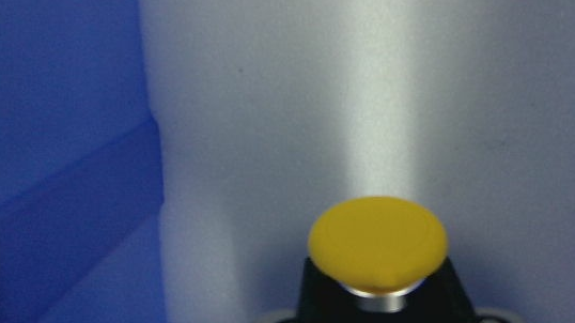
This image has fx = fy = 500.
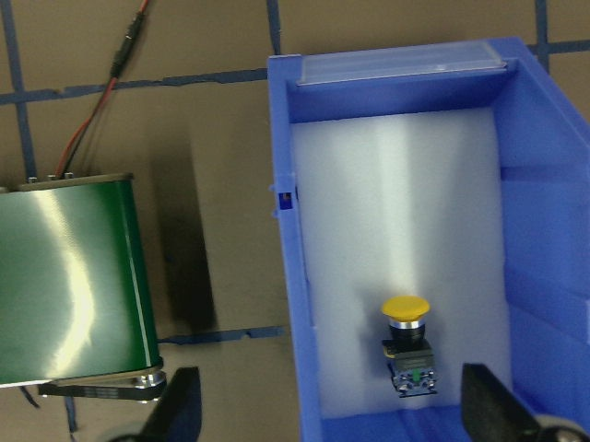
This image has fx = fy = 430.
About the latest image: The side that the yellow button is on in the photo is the right.
